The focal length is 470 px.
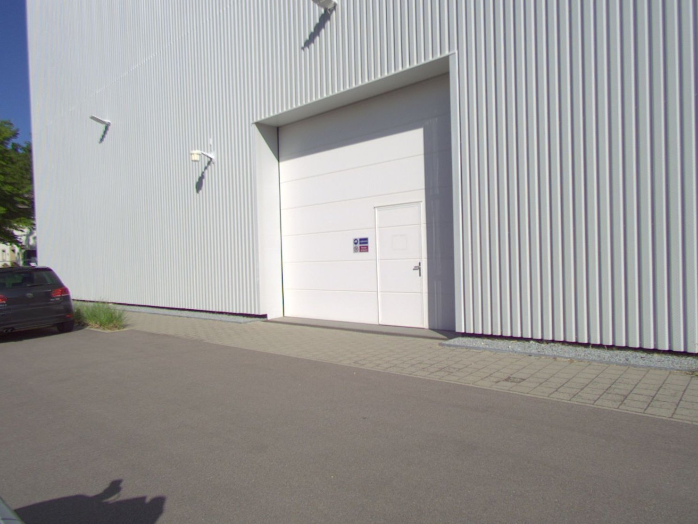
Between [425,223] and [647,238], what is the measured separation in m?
3.65

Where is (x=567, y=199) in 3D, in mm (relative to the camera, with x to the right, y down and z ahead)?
(2887, -799, 6150)

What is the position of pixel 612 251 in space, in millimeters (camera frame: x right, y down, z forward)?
(3301, -127, 5809)

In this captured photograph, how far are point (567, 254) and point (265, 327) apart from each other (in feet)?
19.7

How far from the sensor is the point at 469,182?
7.11 metres

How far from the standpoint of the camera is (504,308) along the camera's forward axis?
680 cm

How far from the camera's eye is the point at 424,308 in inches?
334

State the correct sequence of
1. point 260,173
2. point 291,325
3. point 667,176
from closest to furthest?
point 667,176
point 291,325
point 260,173

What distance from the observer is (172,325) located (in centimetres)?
1070

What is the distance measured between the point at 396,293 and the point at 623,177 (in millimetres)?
4308

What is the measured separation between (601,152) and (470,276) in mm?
2409

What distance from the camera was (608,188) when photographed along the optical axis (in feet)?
19.1

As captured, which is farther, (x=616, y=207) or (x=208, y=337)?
(x=208, y=337)

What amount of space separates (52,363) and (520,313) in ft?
23.2

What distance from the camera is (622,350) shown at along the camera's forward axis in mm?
5812

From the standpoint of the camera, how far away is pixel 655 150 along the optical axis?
18.0ft

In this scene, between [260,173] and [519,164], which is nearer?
[519,164]

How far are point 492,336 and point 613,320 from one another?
5.71 ft

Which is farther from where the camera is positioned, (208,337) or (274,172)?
(274,172)

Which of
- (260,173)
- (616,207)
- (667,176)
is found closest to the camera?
(667,176)

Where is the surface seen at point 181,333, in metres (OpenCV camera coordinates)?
(-3.37, 1.40, 9.56)

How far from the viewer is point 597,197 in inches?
231

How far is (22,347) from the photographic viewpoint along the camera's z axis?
29.6 ft
